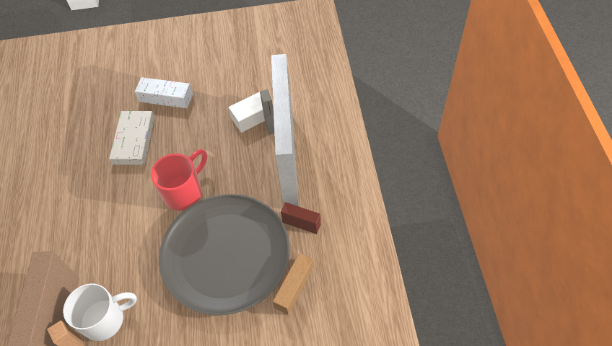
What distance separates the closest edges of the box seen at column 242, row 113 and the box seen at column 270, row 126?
approximately 0.3 inches
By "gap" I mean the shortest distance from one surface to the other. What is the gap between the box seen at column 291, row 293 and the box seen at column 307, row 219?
approximately 2.2 inches
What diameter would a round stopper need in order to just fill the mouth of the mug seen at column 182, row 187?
approximately 2.7 inches
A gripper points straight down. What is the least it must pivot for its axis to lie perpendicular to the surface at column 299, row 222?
approximately 90 degrees
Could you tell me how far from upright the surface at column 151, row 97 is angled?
approximately 1 degree
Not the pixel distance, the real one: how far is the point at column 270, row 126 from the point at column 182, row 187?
approximately 8.8 inches
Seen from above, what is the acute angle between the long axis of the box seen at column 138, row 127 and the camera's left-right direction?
approximately 88 degrees
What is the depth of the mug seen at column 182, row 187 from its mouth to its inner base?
approximately 2.8 inches
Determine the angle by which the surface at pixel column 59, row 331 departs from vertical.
approximately 89 degrees
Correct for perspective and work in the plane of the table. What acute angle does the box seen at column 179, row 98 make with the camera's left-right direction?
approximately 12 degrees
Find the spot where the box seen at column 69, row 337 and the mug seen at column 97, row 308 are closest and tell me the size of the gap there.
approximately 0.2 inches
